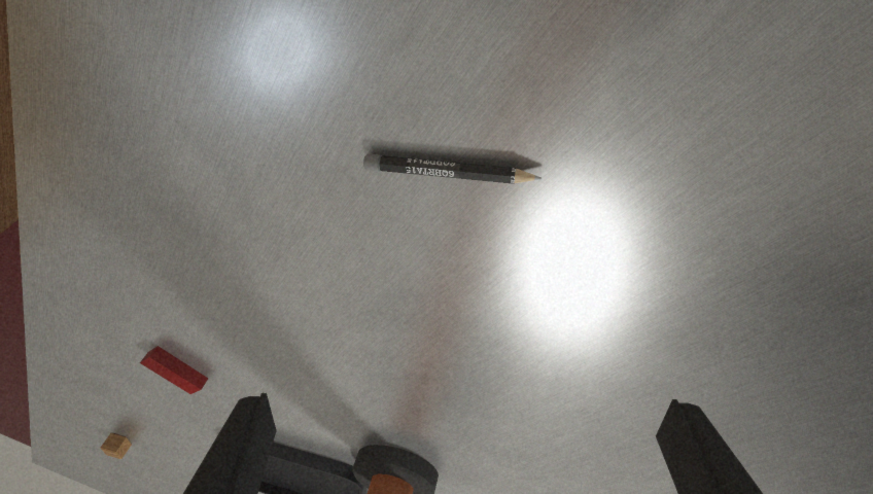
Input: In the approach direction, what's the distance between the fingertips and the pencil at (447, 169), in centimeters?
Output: That'd be 15.1 centimeters.
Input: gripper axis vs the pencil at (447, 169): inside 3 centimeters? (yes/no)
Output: Yes
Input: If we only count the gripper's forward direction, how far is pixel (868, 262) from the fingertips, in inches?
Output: 4.5 inches along the approach axis.
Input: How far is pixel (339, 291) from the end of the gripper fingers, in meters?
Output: Around 0.244 meters to pixel (339, 291).
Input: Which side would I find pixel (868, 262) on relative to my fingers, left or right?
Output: Easy: right.
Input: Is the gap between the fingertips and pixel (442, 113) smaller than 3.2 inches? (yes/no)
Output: No
